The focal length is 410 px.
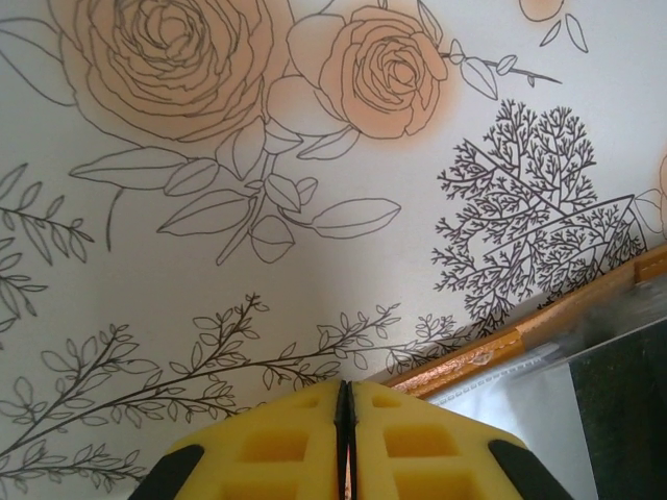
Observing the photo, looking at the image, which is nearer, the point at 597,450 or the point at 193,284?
the point at 193,284

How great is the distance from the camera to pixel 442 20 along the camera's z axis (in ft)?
0.283

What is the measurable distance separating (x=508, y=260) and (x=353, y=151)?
0.163ft

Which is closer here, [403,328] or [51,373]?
[51,373]

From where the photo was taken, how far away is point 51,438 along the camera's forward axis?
79mm

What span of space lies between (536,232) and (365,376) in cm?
5.7

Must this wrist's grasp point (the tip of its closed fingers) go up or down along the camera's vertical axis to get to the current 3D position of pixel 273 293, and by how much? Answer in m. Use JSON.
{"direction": "up", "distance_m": 0.025}

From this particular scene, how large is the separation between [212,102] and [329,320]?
0.168ft

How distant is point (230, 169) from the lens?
7.9 cm

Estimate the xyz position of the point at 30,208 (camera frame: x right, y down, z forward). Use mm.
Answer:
(-54, -7, 71)

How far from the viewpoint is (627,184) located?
11.1cm

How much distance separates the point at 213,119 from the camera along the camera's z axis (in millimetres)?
77

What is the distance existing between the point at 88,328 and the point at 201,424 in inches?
1.22

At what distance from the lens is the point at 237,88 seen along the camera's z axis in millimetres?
77

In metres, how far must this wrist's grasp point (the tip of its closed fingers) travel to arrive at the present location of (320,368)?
0.009

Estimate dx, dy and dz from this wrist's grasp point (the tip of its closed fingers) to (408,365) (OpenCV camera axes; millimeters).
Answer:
(16, -6, 7)

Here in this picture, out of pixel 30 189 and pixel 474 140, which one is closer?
pixel 30 189

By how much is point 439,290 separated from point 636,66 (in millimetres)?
78

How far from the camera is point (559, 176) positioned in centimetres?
10.3

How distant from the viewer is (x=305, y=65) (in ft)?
0.262

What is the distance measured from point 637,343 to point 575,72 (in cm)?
7.2

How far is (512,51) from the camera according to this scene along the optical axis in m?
0.092

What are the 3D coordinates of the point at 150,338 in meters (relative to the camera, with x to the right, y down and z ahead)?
(-0.037, 0.018, 0.081)

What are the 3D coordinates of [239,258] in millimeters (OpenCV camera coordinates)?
(-20, 2, 83)

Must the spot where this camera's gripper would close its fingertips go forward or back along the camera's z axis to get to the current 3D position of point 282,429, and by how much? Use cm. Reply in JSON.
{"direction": "back", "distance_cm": 2.5}
